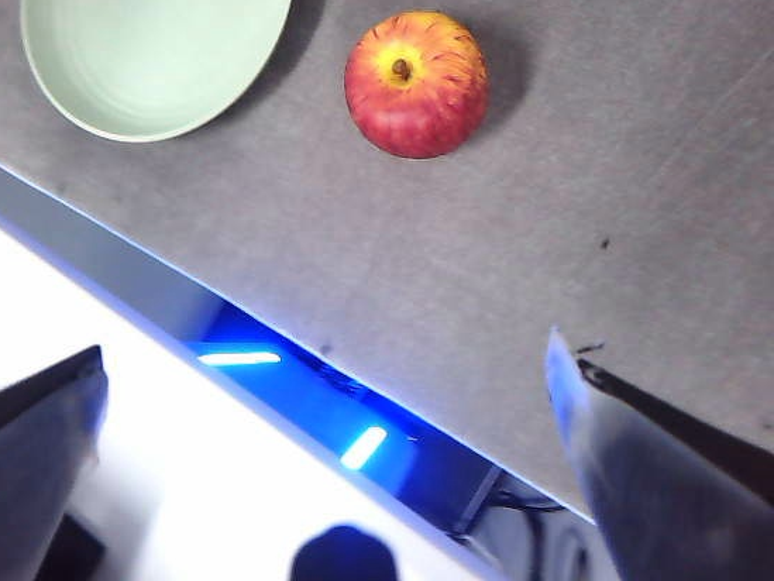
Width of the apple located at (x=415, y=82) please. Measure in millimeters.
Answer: 71
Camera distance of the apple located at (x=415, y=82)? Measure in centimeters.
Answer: 30.4
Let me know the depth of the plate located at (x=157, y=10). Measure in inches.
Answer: 16.5
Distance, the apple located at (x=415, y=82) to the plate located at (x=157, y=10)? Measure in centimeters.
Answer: 20.8
